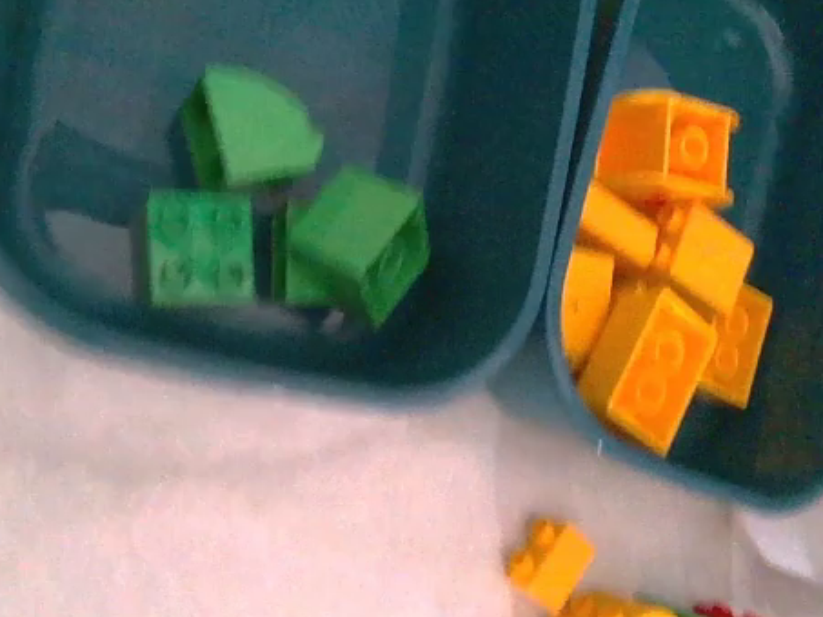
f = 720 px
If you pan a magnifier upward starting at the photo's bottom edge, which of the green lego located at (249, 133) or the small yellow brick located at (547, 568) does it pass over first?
the small yellow brick
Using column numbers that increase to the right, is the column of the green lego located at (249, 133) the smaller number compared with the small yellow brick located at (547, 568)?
yes
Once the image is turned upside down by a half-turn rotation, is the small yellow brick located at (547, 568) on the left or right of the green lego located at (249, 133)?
left
